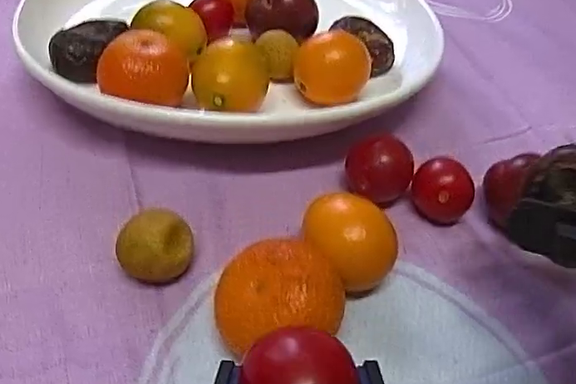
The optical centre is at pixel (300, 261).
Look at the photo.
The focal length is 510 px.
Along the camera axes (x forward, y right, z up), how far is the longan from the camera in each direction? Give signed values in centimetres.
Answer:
[17.7, -5.1, 0.2]
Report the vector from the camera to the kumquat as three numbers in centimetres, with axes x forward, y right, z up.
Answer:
[18.3, 1.9, 0.4]
